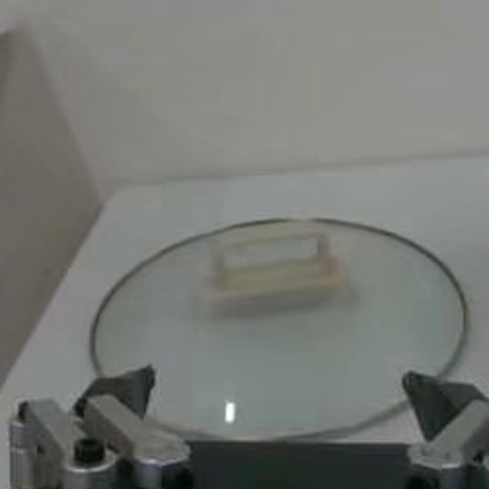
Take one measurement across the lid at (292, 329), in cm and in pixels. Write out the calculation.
Physical span: about 27.8 cm
Edges: (90, 329), (466, 329)
Span in pixels = 466 - 90 = 376 px
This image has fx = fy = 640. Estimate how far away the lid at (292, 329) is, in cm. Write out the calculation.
Distance = focal length * physical span / span in pixels = 640 * 27.8 / 376 = 47.3 cm
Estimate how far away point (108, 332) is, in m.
0.487
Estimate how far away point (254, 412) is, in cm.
40.3
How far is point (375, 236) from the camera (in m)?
0.570
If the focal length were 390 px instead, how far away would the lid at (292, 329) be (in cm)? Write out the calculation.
Distance = focal length * physical span / span in pixels = 390 * 27.8 / 376 = 28.8 cm
